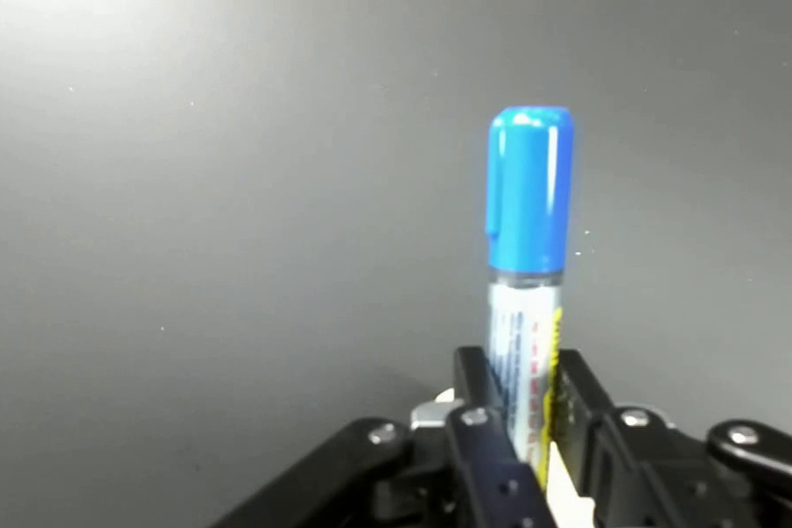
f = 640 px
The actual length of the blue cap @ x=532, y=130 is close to 1.4 inches.
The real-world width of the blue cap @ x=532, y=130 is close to 0.7 inches.
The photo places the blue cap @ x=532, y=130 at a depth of 5.6 inches.
